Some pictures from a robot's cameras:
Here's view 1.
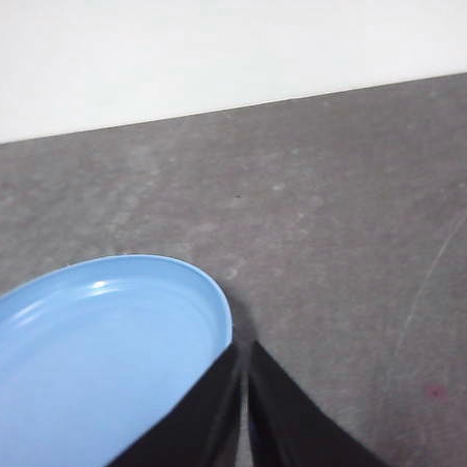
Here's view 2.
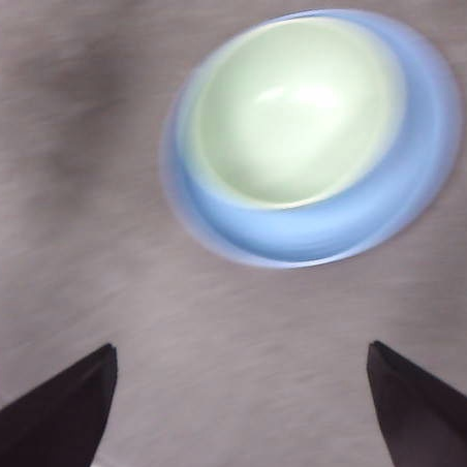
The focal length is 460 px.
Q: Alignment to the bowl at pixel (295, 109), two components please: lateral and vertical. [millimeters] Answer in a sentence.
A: Lining the jaws up with the bowl at pixel (295, 109) requires a translation of 42 millimeters right and 40 millimeters up.
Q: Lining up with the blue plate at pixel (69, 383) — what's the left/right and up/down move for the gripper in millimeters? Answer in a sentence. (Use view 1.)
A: Aiming the tool tip at the blue plate at pixel (69, 383) without moving forward requires 108 millimeters left and 113 millimeters down.
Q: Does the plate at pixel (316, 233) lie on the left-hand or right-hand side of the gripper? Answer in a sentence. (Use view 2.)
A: Compared with the jaws, the plate at pixel (316, 233) is off to the right.
